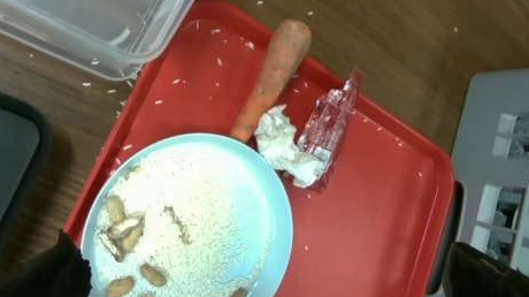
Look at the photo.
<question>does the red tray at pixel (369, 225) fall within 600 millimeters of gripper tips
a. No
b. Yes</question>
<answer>b. Yes</answer>
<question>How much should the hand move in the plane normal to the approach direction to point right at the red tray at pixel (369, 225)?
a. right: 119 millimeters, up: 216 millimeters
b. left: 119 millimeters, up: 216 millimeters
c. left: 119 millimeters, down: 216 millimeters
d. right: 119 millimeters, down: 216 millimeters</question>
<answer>d. right: 119 millimeters, down: 216 millimeters</answer>
